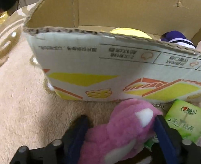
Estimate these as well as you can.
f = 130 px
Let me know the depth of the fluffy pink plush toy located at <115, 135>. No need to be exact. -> 0.09 metres, roughly.
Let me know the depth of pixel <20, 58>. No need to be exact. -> 0.18 metres, roughly.
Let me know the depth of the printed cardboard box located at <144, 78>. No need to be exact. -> 0.10 metres, roughly.
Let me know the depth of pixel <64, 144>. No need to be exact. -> 0.07 metres, roughly.
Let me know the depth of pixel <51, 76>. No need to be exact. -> 0.10 metres, roughly.
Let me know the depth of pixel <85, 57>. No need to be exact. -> 0.08 metres, roughly.
